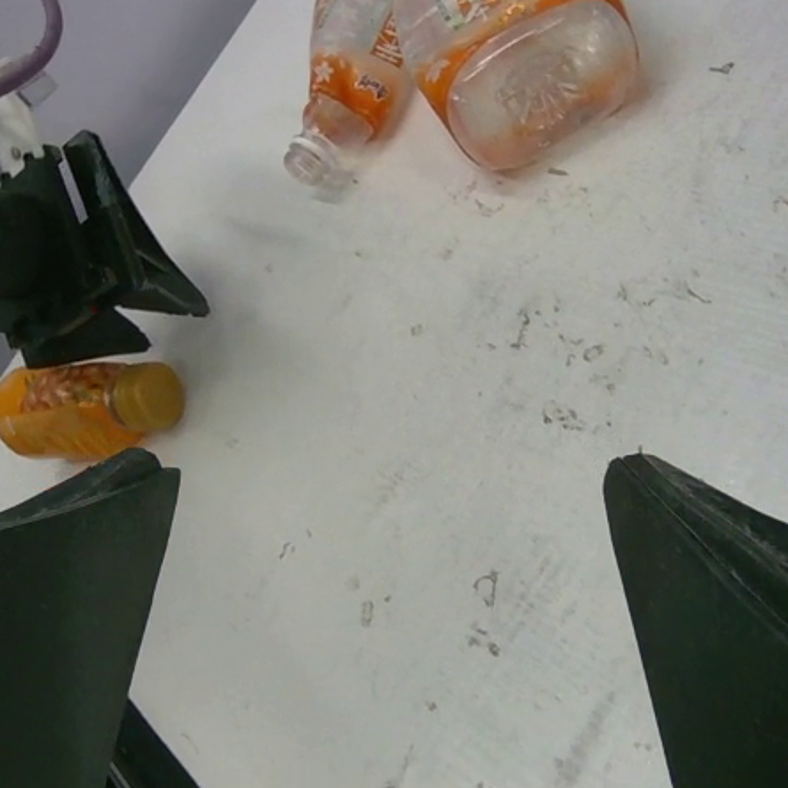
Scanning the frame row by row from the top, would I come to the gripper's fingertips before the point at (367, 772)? yes
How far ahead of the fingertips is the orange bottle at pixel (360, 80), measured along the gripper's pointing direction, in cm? ~36 cm
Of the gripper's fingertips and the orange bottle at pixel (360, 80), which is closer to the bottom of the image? the gripper's fingertips
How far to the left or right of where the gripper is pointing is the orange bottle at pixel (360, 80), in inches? 1 in to the left
